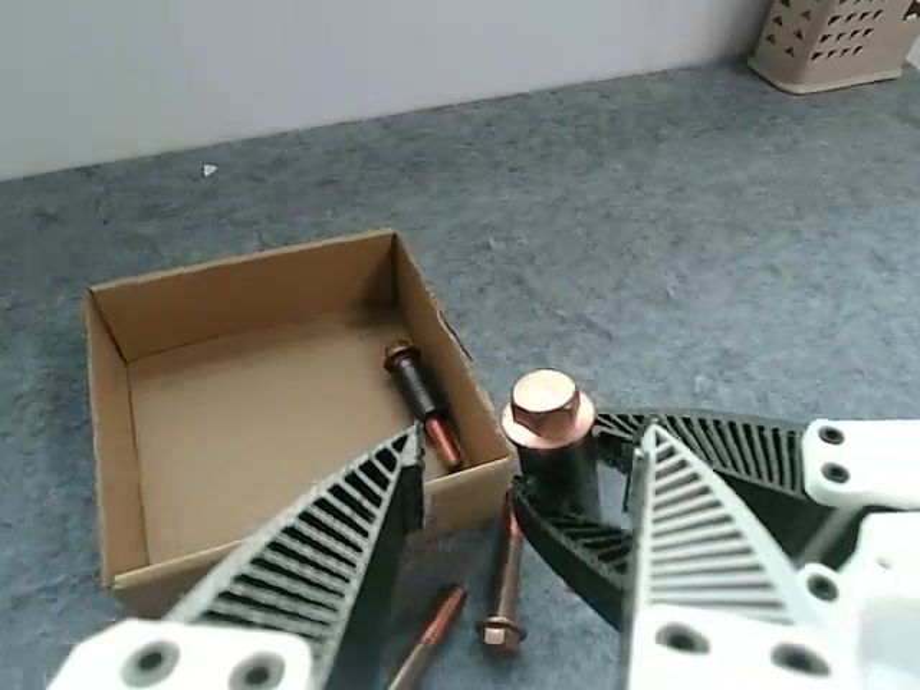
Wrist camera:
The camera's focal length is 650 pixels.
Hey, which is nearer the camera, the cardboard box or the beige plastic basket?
The cardboard box
